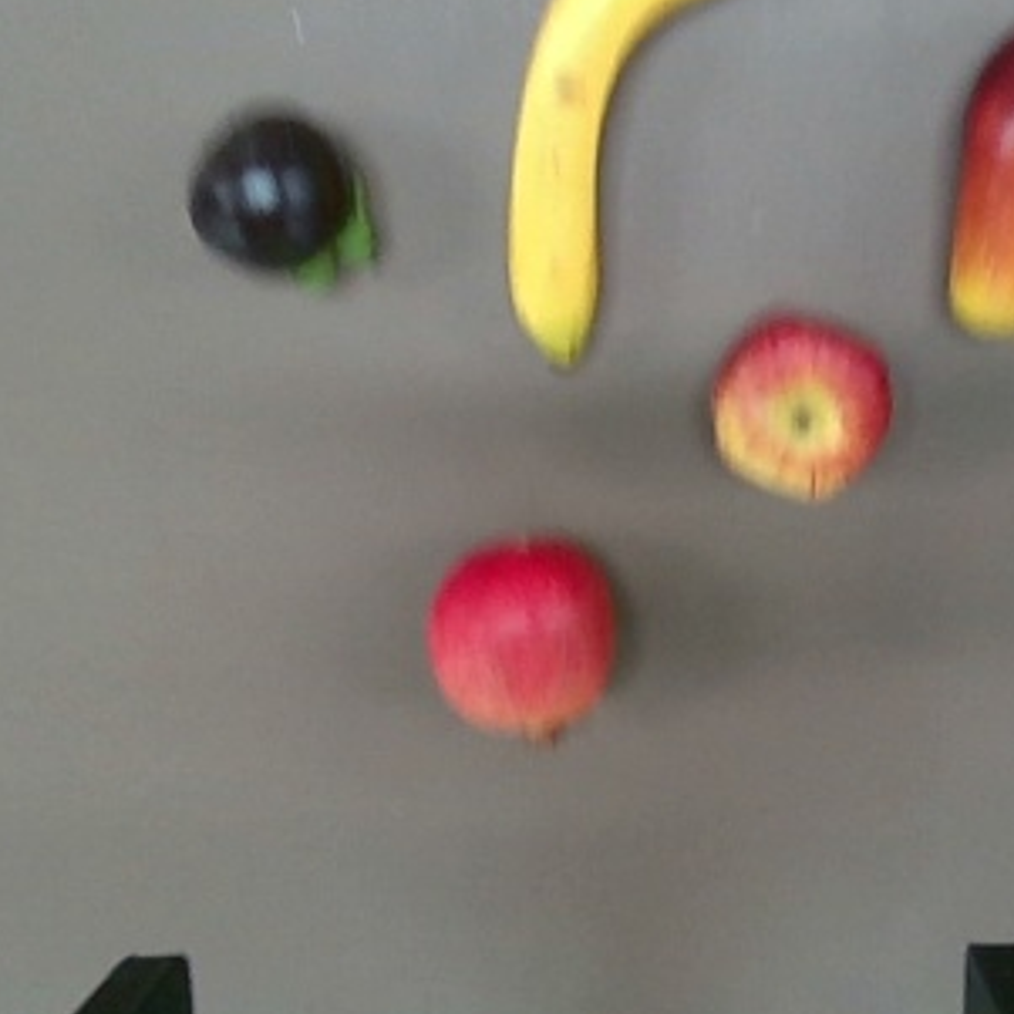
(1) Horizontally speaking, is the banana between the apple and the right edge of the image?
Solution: no
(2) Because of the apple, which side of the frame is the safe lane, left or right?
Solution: left
